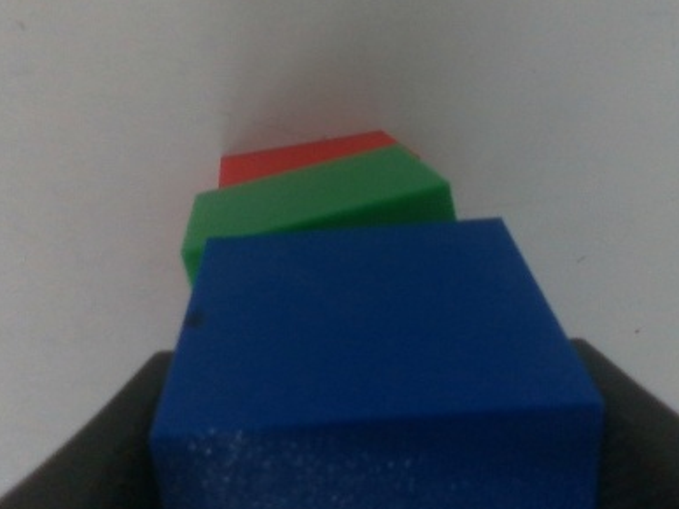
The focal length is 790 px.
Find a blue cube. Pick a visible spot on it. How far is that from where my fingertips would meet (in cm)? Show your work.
Where the fingertips would meet: at (387, 400), depth: about 11.9 cm
Blue cube: at (382, 396), depth: about 9.1 cm
Forward = object depth - fingertip depth = 9.1 - 11.9 = -2.8 cm
Right of the fingertips: about -0.1 cm
Down from the fingertips: about -0.7 cm
Distance = sqrt(forward^2 + right^2 + down^2) = sqrt((-2.8)^2 + (-0.1)^2 + (-0.7)^2) = 2.9 cm
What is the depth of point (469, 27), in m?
0.228
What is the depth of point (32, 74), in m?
0.212
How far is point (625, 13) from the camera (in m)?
0.233
